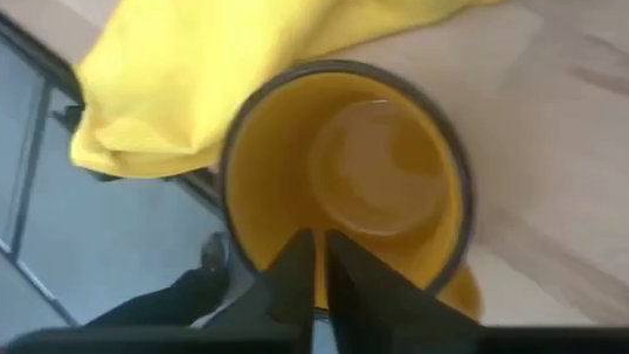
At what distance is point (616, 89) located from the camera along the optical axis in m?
0.190

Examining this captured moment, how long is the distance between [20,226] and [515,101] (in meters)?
2.154

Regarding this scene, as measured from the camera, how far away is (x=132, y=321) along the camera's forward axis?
2.509ft

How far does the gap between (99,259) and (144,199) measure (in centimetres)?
41.1

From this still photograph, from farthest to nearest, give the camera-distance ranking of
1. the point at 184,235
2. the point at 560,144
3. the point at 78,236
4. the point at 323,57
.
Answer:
1. the point at 78,236
2. the point at 184,235
3. the point at 323,57
4. the point at 560,144

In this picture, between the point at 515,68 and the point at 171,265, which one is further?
the point at 171,265

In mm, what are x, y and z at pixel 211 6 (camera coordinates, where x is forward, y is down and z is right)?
(263, -120, -73)

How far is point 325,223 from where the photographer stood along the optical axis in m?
0.210

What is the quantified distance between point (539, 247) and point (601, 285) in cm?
3.4

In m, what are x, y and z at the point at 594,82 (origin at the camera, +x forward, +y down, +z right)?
(0.193, -0.046, 0.136)

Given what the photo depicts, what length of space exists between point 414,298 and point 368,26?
195 millimetres

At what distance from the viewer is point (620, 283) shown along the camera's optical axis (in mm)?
202

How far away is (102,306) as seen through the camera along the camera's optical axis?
154.2cm

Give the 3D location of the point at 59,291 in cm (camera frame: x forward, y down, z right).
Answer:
(166.2, 53.2, -118.6)

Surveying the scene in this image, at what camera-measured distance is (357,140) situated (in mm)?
214

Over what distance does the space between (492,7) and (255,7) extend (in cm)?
13.7

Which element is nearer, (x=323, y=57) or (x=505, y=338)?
(x=505, y=338)

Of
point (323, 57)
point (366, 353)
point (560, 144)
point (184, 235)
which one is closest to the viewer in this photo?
point (366, 353)

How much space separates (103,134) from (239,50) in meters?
0.116

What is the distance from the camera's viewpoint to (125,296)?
4.815 feet

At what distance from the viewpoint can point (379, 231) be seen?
0.219 metres

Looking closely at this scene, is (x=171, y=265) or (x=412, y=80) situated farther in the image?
(x=171, y=265)

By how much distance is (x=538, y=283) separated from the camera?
0.714 feet
